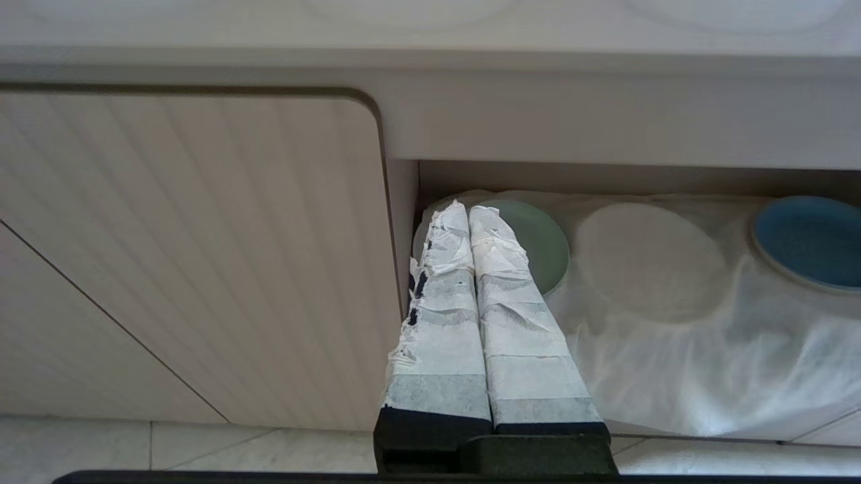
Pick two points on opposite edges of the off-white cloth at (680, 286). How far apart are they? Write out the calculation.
Physical size ≈ 41.3 cm
Edge pixels: (677, 434), (682, 195)
Size in the image = √((682 - 677)² + (434 - 195)²) = 239 px
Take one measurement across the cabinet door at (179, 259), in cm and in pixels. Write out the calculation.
Physical size ≈ 37.8 cm
Edge pixels: (44, 256), (392, 264)
Size in the image = √((392 - 44)² + (264 - 256)²) = 348 px
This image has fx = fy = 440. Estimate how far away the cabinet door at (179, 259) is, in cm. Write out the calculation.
Depth = focal length · physical size / size in the image = 440 · 37.8 / 348 = 47.8 cm
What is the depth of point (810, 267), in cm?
64.1
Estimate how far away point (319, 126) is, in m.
0.320
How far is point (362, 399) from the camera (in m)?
0.757
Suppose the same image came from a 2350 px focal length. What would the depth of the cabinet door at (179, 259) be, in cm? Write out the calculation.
Depth = focal length · physical size / size in the image = 2350 · 37.8 / 348 = 255.3 cm
